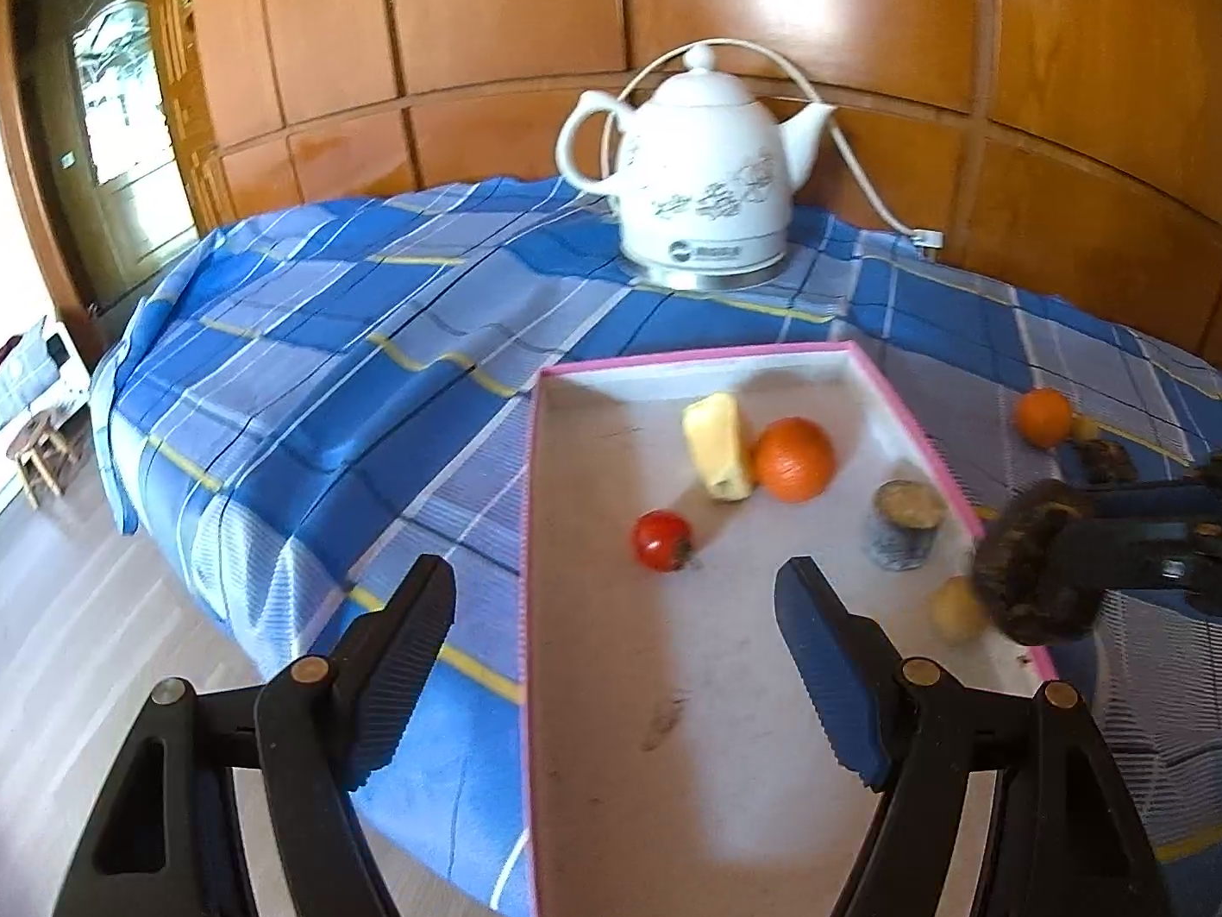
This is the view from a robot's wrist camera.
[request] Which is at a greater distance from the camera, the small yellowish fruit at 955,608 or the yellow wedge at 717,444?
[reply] the yellow wedge
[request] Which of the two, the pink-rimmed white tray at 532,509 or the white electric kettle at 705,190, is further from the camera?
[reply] the white electric kettle
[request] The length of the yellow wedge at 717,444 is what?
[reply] ~5.1 cm
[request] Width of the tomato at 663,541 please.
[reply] ~2.5 cm
